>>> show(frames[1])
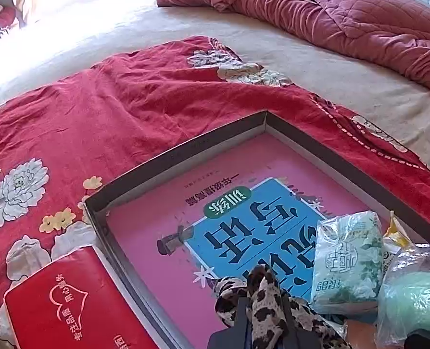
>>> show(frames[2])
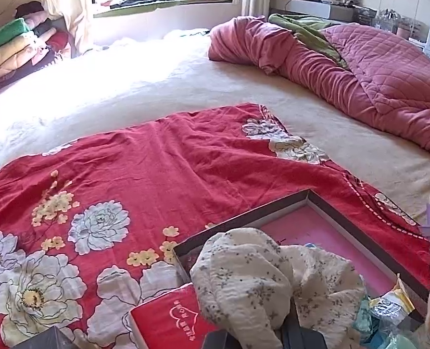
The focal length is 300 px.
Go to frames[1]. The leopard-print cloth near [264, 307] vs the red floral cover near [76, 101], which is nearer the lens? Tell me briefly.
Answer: Going with the leopard-print cloth.
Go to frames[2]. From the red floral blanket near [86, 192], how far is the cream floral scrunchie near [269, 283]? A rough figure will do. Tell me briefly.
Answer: Best guess: 487 millimetres.
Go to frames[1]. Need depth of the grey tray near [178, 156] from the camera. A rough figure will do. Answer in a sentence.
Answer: It's 300 millimetres away.
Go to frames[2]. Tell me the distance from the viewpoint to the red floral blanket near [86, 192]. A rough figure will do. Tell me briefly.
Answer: About 507 millimetres.
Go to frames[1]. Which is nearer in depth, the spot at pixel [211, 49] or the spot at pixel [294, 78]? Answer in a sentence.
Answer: It looks like the spot at pixel [294, 78] is nearer.
